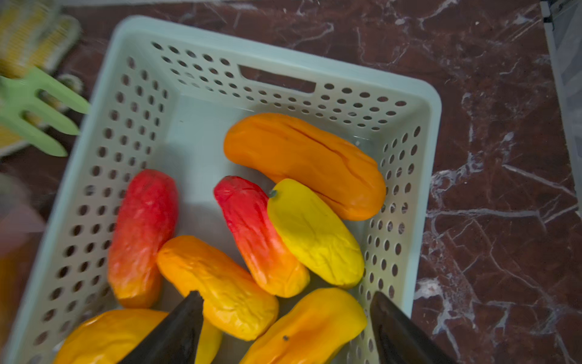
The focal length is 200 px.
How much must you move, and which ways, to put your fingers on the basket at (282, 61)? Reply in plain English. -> The move is 0.1 in to the left, 3.8 in up and 4.7 in forward.
